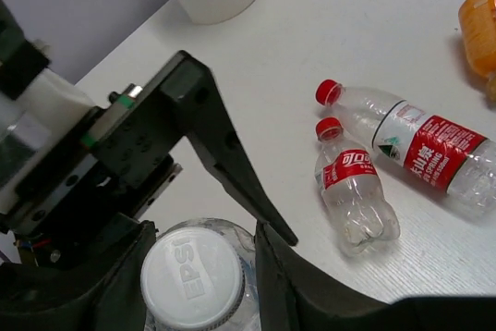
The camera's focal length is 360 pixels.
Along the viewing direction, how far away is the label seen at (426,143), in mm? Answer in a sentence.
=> Looking through the camera, the label seen at (426,143) is about 358 mm away.
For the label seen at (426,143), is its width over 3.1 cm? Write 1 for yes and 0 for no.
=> 1
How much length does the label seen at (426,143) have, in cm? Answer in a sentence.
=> Based on the photo, the length of the label seen at (426,143) is estimated at 8.7 cm.
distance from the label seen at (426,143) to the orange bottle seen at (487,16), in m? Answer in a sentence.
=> A string stretched from the label seen at (426,143) to the orange bottle seen at (487,16) would measure 0.162 m.
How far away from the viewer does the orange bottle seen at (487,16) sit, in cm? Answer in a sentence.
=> The camera is separated from the orange bottle seen at (487,16) by 38.2 cm.
